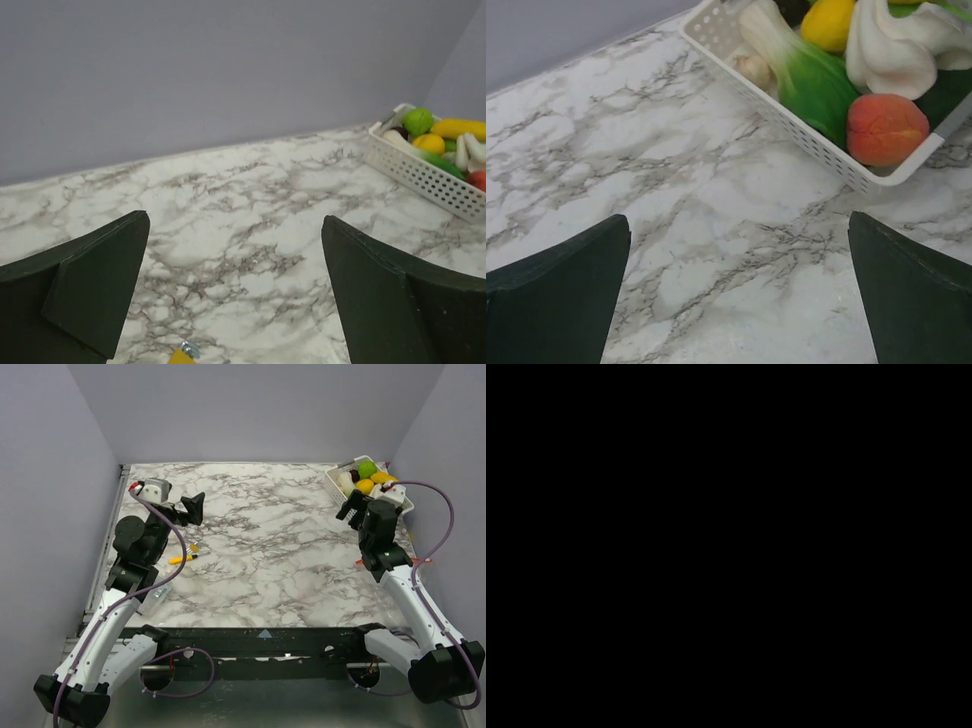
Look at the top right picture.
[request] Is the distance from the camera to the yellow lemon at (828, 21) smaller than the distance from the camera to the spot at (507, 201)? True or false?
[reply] True.
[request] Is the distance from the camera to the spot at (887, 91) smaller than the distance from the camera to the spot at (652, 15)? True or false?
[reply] True.
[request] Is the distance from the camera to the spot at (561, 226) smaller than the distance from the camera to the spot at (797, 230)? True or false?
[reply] False.
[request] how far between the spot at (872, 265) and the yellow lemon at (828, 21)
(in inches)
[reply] Approximately 13.1 in.
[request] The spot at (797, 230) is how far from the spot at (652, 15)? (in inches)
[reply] 15.3 in or so.
